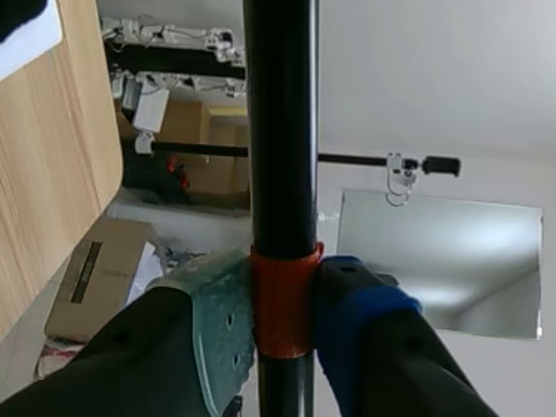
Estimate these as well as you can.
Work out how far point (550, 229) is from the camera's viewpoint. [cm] 255.1 cm
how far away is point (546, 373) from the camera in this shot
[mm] 2362 mm
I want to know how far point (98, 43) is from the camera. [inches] 25.3 in
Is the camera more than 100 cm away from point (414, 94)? Yes
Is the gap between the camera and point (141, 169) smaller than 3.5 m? Yes
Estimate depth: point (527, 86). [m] 2.087 m
